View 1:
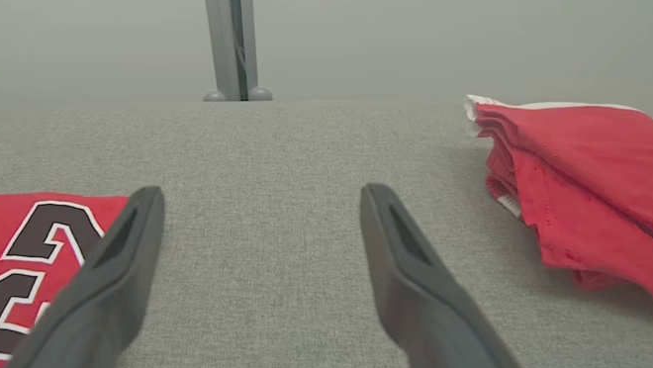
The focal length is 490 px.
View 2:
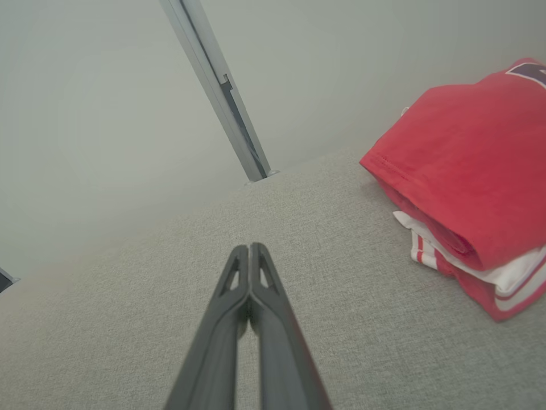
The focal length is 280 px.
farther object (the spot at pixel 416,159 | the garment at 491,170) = spot at pixel 416,159
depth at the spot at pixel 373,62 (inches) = 26.3
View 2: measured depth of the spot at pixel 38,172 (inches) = 29.8
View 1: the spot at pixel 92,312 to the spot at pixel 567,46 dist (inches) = 32.4
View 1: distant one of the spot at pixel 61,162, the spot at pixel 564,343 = spot at pixel 61,162
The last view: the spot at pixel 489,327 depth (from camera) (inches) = 7.1
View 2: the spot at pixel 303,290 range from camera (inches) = 9.6
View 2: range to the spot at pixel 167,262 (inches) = 14.0
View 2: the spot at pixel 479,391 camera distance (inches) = 6.2
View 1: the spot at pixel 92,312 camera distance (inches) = 2.8
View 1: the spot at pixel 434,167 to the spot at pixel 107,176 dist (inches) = 9.8
